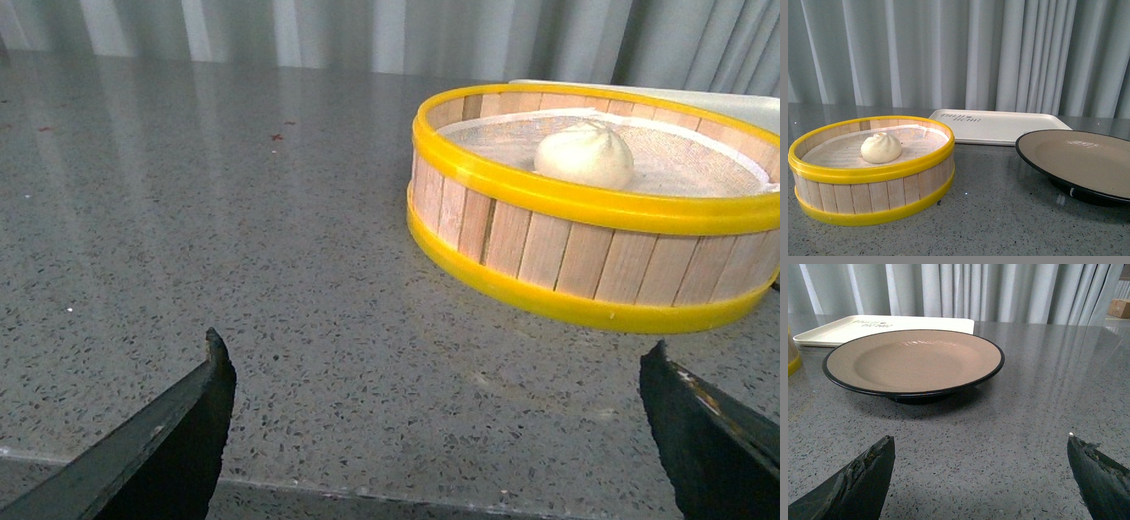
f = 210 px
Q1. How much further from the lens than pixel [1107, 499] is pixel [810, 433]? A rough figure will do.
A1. Approx. 14 centimeters.

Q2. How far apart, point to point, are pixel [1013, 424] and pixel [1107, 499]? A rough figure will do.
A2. Approx. 16 centimeters.

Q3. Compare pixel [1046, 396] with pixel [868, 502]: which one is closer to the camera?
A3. Pixel [868, 502].

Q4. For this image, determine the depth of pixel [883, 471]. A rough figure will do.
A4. Approx. 9 centimeters.

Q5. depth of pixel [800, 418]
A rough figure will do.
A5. Approx. 23 centimeters.

